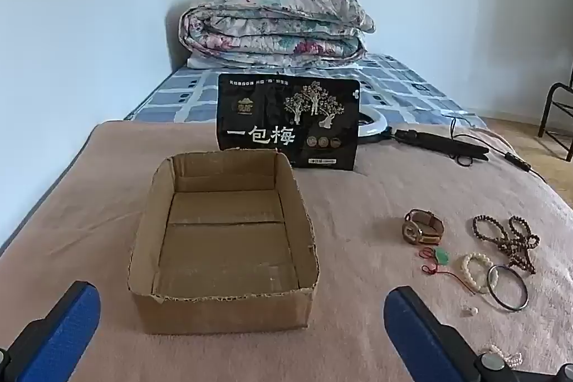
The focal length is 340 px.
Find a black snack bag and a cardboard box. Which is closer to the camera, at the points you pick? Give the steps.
Black snack bag: at (300, 117), depth: about 54.6 cm
Cardboard box: at (223, 253), depth: about 39.6 cm
Depths: 39.6 < 54.6
Closer to the camera: cardboard box
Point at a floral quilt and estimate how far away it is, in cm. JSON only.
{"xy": [300, 27], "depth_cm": 116.7}
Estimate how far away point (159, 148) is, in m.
0.642
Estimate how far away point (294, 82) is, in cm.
53.0
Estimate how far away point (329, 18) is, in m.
1.119
